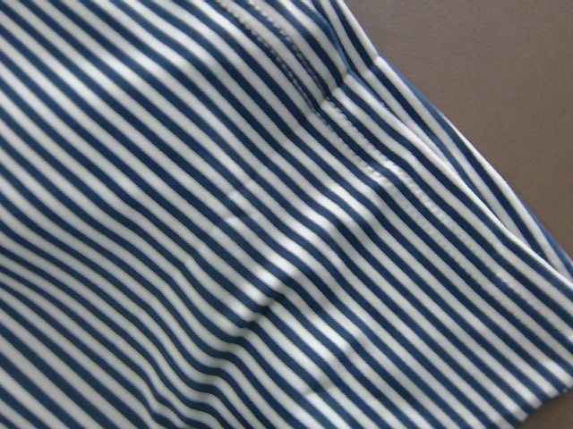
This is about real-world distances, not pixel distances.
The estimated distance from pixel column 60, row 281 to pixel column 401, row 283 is 5 in.
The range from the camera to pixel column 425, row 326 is 6 in.
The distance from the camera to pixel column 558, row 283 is 6 in.
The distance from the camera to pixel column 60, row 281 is 6 in.
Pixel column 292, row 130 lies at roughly 6 in from the camera.
